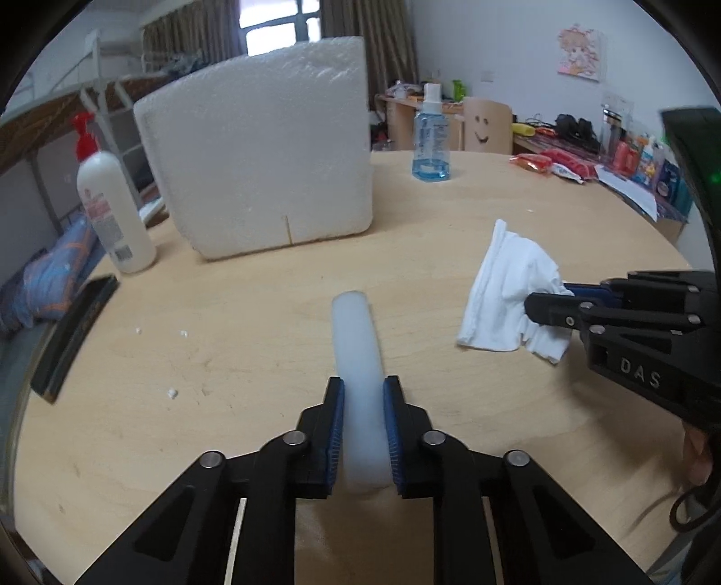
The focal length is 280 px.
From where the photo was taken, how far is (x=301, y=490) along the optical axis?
2.58 inches

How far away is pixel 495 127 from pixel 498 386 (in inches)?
37.30

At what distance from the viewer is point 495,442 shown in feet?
0.35

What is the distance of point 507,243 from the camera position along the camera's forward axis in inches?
6.83

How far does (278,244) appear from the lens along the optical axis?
220 mm

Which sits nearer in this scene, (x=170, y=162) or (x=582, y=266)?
(x=170, y=162)

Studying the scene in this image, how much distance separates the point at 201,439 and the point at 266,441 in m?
0.04

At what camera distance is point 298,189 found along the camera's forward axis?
0.19 meters

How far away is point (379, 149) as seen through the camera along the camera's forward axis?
2.26m

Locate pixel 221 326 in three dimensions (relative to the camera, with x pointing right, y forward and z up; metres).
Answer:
(-0.094, 0.168, -0.009)

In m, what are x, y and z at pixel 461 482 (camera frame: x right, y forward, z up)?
(0.026, 0.060, -0.044)

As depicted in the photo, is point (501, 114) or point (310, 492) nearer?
point (310, 492)

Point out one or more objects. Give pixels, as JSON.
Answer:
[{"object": "cartoon poster", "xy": [580, 54]}]

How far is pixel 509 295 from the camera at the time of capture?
151mm

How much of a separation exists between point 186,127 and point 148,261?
162mm

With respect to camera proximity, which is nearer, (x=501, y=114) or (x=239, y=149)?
(x=239, y=149)

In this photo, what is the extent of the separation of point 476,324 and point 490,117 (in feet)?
3.11

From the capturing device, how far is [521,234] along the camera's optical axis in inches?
8.78
